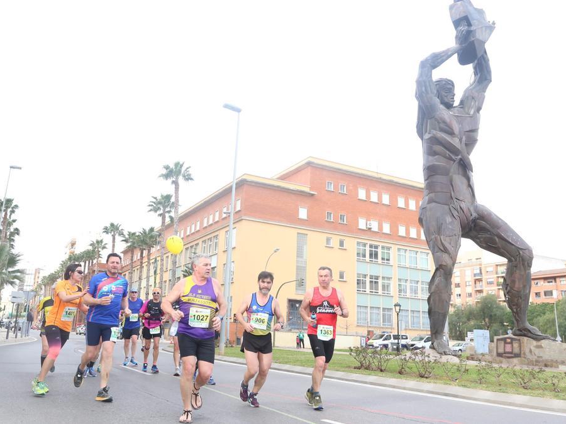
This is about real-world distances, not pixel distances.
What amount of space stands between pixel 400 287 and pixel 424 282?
4.33m

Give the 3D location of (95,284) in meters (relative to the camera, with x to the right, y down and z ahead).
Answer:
(-2.98, 1.15, 7.73)

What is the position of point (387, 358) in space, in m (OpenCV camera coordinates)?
(3.02, 4.27, 14.58)

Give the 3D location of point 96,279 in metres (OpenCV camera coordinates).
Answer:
(-2.97, 1.08, 7.76)

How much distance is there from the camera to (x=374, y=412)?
7412mm

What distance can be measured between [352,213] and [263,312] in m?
54.2

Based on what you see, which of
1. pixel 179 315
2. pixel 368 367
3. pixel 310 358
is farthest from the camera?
pixel 310 358

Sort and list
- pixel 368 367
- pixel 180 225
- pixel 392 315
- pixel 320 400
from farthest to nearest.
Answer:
pixel 180 225
pixel 392 315
pixel 368 367
pixel 320 400

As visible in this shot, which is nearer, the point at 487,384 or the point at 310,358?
the point at 487,384

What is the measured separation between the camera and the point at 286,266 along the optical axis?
5448 cm

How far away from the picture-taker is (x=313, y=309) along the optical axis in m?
7.78

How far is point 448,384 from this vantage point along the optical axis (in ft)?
36.5

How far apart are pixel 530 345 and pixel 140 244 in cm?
5597

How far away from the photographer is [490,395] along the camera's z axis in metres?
9.63

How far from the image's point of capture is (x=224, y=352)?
26911mm

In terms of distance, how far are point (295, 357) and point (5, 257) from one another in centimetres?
2532

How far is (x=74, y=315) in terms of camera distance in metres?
8.58

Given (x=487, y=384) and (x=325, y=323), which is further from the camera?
(x=487, y=384)

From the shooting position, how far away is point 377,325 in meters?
57.6

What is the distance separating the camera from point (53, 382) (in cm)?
908

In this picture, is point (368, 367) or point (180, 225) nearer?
point (368, 367)

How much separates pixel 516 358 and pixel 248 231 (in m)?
38.7

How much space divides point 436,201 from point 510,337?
17.6 feet
